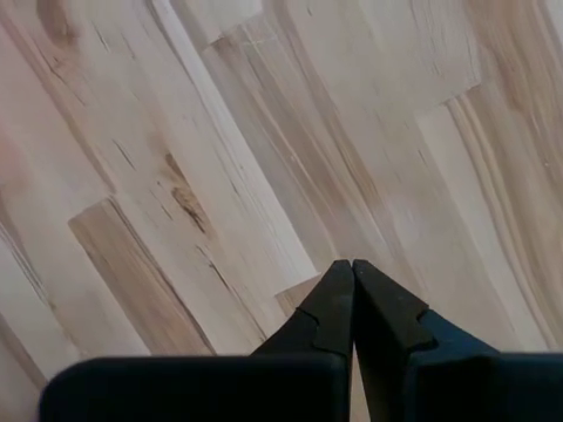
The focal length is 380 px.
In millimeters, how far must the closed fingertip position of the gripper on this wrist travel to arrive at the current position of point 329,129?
119

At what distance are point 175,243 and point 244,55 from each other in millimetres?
120

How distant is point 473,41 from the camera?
18.2 cm

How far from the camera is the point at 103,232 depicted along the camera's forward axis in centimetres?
25.4

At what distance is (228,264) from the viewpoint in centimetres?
24.0

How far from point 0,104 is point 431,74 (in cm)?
25.7

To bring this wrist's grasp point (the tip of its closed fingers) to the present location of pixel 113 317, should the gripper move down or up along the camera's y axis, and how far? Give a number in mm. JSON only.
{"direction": "down", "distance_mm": 53}

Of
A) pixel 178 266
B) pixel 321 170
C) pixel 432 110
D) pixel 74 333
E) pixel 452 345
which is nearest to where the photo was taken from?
pixel 452 345

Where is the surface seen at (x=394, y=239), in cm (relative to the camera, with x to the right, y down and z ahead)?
(6.5, 1.6, 21.3)

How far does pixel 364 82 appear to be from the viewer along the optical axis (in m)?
0.199

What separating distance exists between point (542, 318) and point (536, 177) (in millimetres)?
82

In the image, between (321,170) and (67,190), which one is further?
(67,190)

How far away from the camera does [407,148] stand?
7.90 inches

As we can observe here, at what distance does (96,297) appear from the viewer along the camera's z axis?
0.267 m

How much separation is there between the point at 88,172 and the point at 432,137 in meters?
0.207

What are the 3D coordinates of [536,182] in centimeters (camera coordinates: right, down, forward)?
(13.6, -1.5, 18.9)

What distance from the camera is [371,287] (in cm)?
8.4

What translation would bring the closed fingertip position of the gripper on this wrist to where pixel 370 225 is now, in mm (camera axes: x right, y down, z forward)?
(30, -10, 107)

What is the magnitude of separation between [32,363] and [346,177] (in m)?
0.265

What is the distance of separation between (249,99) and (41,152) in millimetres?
139

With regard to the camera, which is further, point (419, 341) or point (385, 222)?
point (385, 222)

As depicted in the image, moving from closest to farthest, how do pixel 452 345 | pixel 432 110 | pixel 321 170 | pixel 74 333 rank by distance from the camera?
pixel 452 345, pixel 432 110, pixel 321 170, pixel 74 333

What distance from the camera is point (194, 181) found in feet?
0.764

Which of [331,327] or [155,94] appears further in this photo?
[155,94]

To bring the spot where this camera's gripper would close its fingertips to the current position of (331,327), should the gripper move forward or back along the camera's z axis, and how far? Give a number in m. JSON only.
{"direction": "back", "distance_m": 0.042}

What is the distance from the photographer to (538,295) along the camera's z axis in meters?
0.201

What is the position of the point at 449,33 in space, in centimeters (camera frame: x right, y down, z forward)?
(8.5, -9.0, 18.4)
